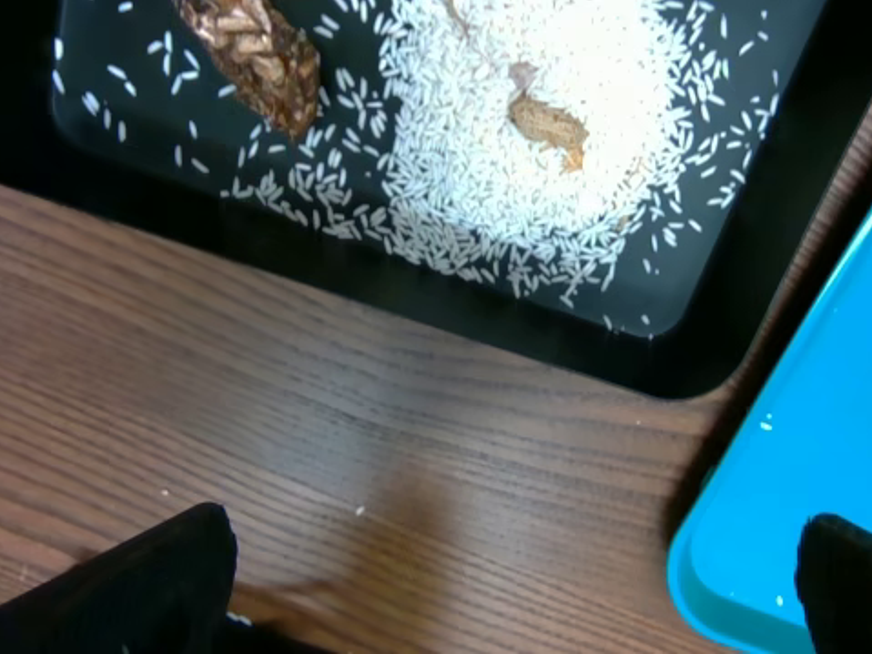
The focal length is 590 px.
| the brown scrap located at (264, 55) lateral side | Left |
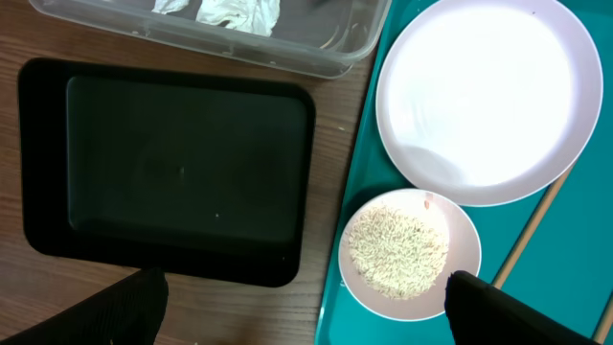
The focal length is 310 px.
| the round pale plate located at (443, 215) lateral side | Right |
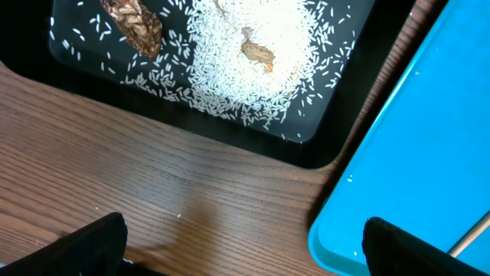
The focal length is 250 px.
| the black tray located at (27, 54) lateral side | Left |
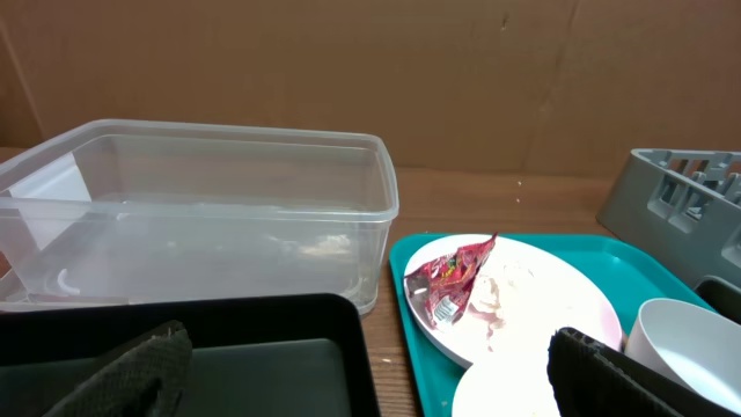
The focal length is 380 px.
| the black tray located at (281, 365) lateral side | Left |
